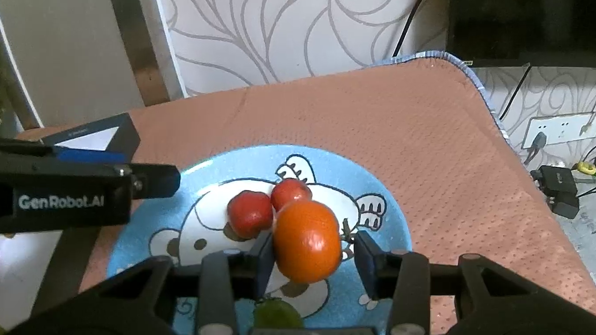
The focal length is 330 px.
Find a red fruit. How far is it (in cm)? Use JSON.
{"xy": [249, 210], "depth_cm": 22.3}
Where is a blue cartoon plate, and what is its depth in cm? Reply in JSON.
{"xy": [183, 226], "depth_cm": 24.6}
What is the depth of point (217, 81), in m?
0.556
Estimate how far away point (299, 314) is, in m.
0.169
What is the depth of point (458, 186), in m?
0.262
